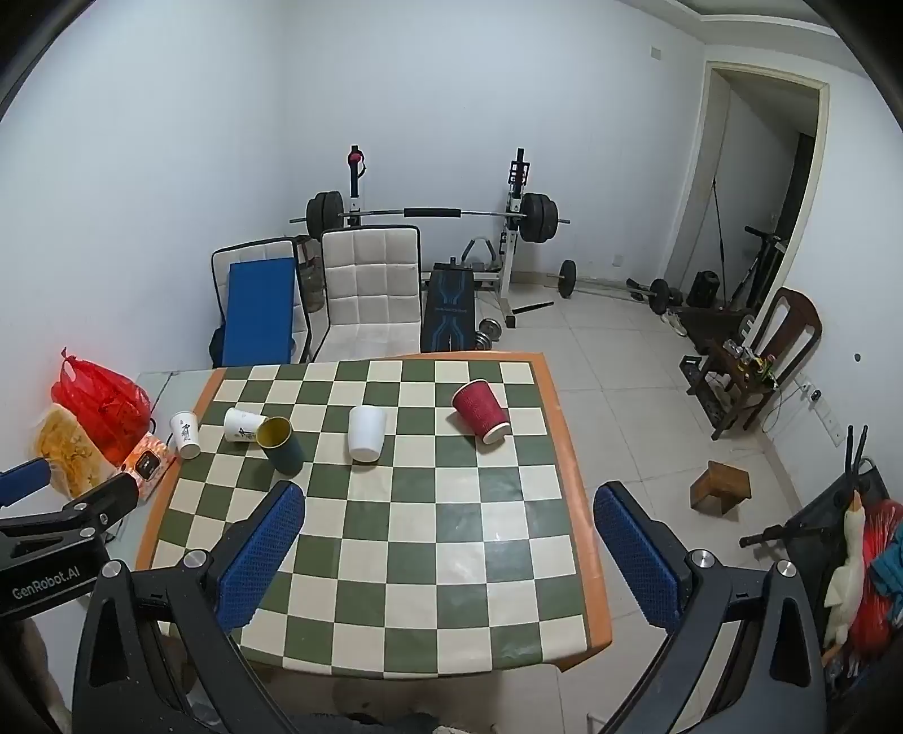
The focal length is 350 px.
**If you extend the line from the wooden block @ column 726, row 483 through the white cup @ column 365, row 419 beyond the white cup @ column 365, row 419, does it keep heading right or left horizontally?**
left

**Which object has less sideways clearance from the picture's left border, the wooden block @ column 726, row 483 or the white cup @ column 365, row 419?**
the white cup

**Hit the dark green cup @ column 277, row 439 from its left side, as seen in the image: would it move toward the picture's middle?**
yes

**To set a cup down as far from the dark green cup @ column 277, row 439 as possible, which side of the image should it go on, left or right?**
right

